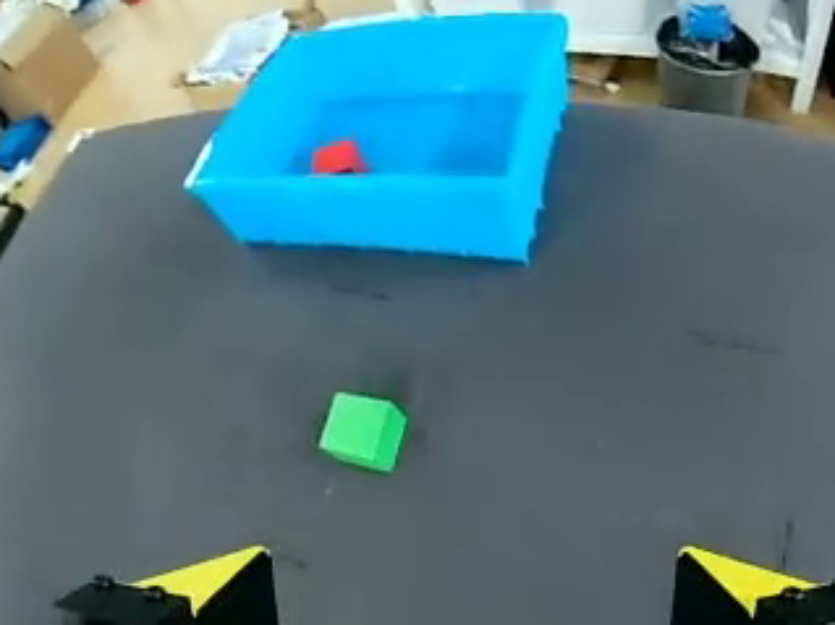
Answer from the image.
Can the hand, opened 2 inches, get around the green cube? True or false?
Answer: true
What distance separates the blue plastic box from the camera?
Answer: about 15.2 inches
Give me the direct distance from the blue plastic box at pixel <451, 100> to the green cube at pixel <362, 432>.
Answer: about 10.5 inches
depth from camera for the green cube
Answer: about 10.1 inches
